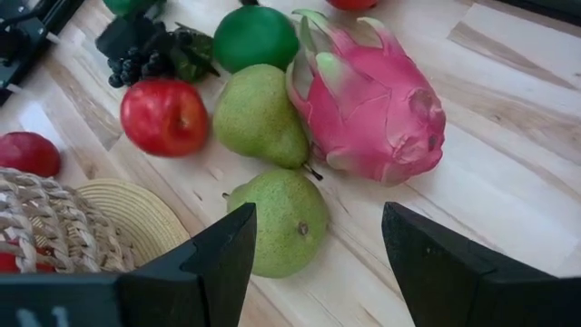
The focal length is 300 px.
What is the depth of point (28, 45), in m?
0.483
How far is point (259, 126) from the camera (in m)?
0.239
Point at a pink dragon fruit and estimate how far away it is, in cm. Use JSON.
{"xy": [372, 101], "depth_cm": 17.7}
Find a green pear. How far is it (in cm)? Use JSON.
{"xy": [277, 221], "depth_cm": 19.8}
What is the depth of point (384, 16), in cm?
28.6
